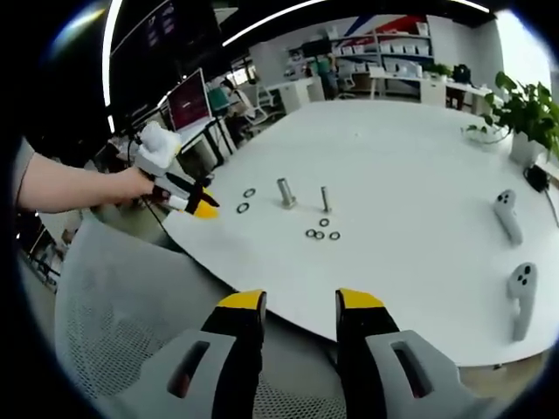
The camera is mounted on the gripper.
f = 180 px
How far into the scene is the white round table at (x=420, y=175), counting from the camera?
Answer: Approximately 36 cm.
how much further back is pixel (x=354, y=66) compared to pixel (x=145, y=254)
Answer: Approximately 355 cm.
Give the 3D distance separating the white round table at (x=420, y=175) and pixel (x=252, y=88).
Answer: Approximately 285 cm.
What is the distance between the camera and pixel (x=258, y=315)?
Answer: Approximately 8 cm.
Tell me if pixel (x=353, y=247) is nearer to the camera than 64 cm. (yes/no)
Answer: Yes.
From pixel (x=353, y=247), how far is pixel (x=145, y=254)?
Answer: Approximately 39 cm.
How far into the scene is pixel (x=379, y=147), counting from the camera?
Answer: Approximately 49 cm.
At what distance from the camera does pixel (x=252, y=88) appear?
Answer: Approximately 237 cm.
